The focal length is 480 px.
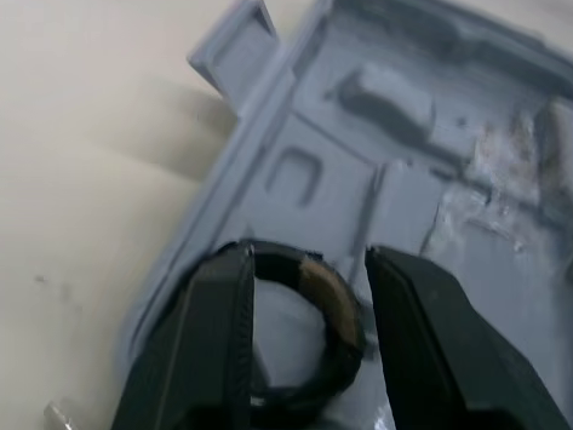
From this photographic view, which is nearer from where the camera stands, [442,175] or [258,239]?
[258,239]

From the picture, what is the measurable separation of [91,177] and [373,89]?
9.3 cm

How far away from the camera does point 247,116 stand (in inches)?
5.21

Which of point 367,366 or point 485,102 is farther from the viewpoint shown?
point 485,102

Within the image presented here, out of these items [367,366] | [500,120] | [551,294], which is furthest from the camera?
[500,120]

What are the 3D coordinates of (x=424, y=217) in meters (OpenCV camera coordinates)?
(0.042, 0.001, 0.146)

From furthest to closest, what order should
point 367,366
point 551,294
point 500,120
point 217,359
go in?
point 500,120 > point 551,294 > point 367,366 > point 217,359

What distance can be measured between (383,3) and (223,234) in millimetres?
142

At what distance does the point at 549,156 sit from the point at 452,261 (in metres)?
0.066

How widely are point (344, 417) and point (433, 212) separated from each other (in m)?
0.072

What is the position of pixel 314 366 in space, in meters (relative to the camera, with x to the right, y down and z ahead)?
(0.006, 0.035, 0.109)

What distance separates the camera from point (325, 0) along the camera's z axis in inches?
7.25

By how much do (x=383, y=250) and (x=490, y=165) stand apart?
98 millimetres

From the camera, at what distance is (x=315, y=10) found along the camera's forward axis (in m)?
0.177

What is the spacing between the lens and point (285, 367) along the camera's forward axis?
10.8 cm

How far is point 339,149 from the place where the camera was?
15.6 cm

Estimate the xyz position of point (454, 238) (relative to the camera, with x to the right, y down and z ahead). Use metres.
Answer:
(0.052, 0.007, 0.147)

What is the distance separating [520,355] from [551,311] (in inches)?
3.69

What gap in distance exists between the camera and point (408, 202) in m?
0.148

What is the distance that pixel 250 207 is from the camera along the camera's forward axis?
130 millimetres

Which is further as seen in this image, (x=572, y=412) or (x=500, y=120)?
(x=500, y=120)

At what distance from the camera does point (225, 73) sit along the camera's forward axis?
12.5cm

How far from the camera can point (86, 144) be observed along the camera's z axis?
0.487 ft
